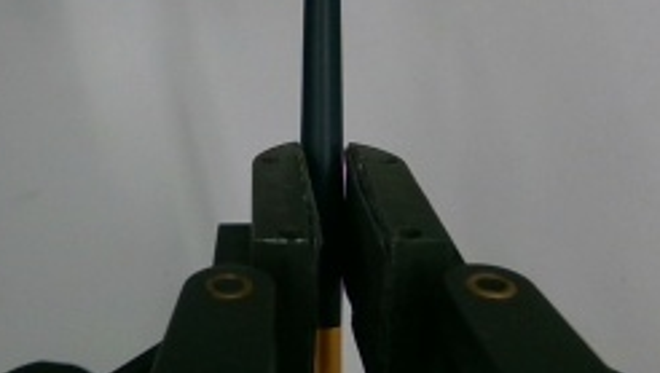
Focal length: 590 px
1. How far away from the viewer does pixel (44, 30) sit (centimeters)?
Approximately 20.1 cm.
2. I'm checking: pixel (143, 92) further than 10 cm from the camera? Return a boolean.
true
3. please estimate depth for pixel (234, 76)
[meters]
About 0.212 m from the camera.
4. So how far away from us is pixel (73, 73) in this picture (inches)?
7.9 in, roughly.
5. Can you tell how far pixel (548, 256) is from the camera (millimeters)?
220 mm from the camera.
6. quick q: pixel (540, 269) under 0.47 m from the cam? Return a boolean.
true
